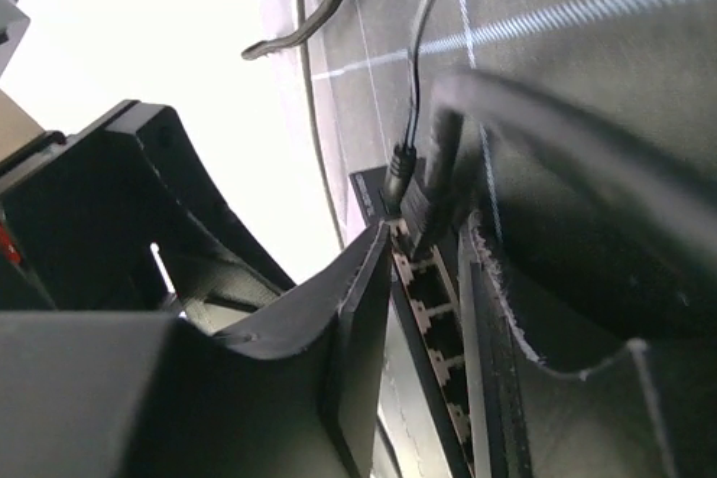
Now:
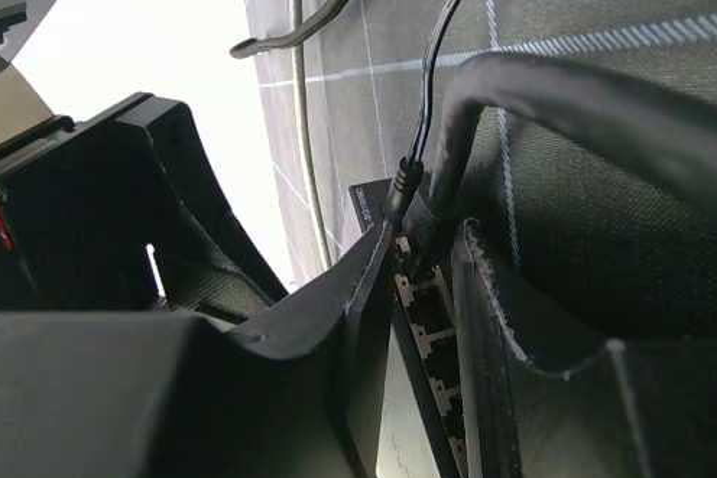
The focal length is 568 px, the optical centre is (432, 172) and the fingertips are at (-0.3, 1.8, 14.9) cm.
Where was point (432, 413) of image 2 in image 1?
[432, 384]
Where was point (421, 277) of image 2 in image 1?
[420, 257]
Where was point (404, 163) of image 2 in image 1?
[398, 150]
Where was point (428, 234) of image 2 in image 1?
[425, 218]
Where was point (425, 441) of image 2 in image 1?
[427, 411]
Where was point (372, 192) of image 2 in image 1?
[371, 179]
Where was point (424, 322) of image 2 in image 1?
[423, 298]
